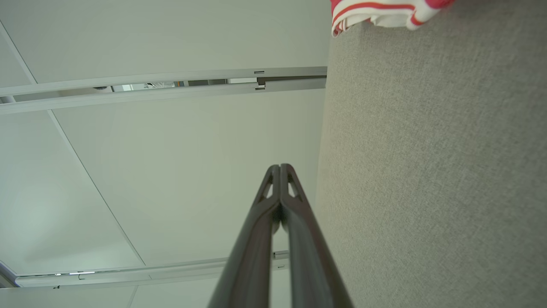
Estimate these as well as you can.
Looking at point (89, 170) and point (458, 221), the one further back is point (89, 170).
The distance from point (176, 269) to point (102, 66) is 100.3 cm.
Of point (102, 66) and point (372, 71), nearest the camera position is point (372, 71).
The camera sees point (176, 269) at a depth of 110.7 cm.
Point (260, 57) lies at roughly 70.1 cm from the camera.
